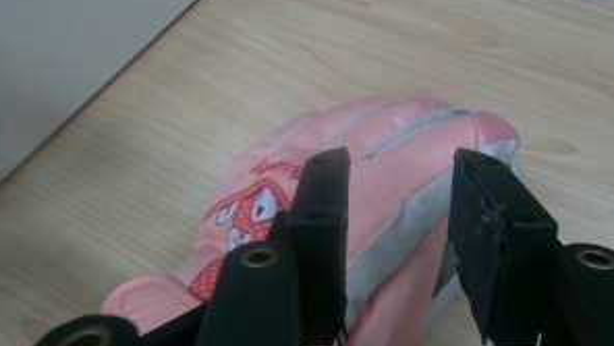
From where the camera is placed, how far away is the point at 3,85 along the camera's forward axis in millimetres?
262

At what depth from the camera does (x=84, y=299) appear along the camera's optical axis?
9.56 inches

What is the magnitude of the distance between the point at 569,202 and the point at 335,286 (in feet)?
0.671

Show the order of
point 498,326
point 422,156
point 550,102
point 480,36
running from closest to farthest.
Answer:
point 498,326, point 422,156, point 550,102, point 480,36

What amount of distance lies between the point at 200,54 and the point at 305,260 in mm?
277

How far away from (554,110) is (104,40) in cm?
28.6

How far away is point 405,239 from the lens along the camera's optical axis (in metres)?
0.138

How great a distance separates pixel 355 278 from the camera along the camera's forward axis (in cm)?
12.5

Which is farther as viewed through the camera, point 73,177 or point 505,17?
point 505,17

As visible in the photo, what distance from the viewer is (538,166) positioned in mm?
243

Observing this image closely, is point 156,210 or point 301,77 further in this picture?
point 301,77

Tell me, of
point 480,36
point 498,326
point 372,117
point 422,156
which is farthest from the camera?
point 480,36

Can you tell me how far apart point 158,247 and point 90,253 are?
37 mm

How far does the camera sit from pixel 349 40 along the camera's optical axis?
0.314 metres

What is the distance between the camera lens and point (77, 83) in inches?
11.74

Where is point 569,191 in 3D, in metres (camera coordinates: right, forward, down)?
(0.144, 0.232, 0.010)

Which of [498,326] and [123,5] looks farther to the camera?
[123,5]

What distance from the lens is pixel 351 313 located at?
0.132m

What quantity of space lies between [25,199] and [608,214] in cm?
32.7

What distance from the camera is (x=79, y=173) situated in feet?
0.935

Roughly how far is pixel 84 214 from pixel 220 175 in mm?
79

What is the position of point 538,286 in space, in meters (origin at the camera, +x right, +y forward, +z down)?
(0.039, 0.073, 0.019)

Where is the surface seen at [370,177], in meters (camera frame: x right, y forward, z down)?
(0.021, 0.145, 0.001)
